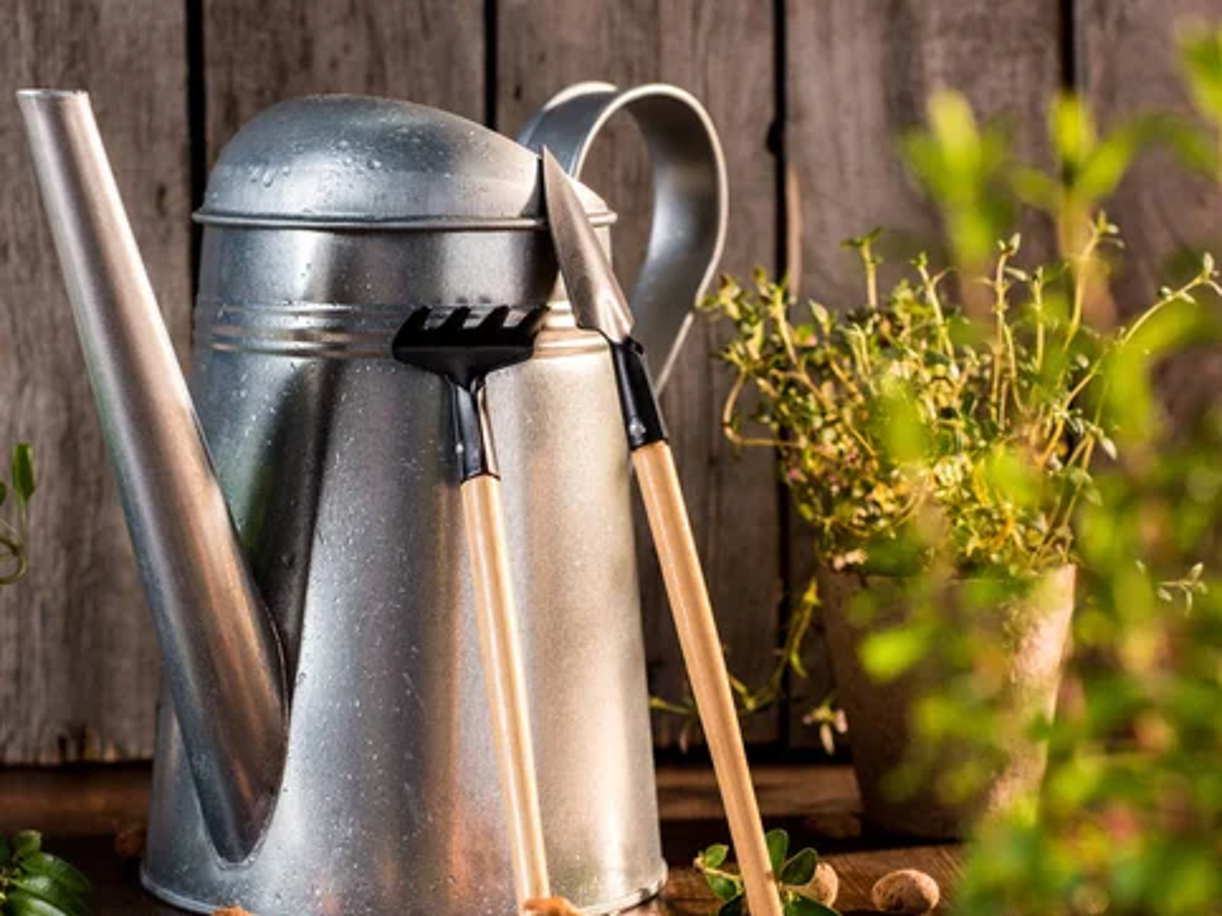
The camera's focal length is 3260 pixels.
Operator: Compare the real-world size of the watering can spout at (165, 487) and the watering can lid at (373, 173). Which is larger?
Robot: Larger one: the watering can spout.
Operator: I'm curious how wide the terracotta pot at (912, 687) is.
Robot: That'd be about 3.5 in.
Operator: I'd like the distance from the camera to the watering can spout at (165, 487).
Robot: Its depth is about 36.1 in.
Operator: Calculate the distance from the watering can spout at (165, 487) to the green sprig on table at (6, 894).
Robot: My estimate is 5.0 in.
